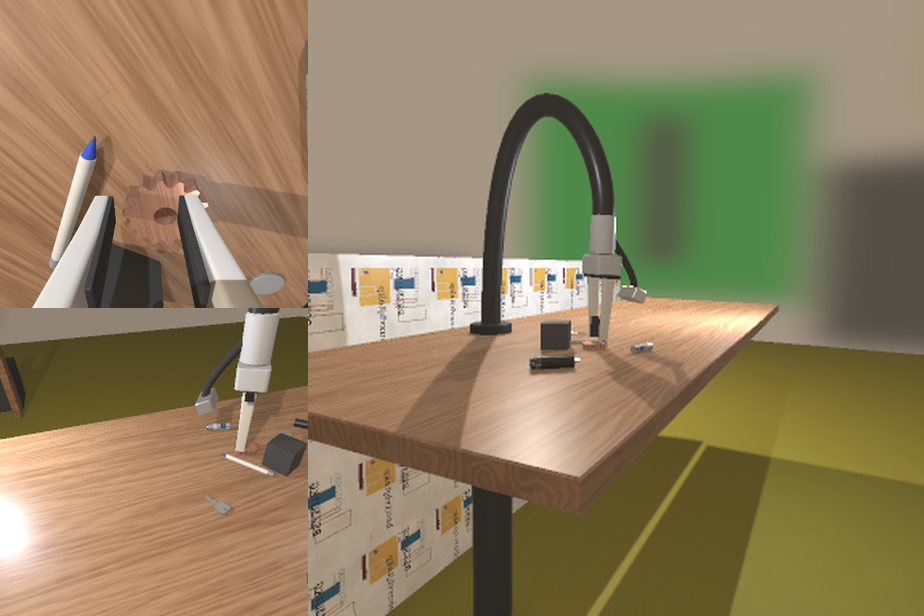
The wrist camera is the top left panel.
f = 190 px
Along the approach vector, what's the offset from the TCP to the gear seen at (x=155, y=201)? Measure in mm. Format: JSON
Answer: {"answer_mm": 6}
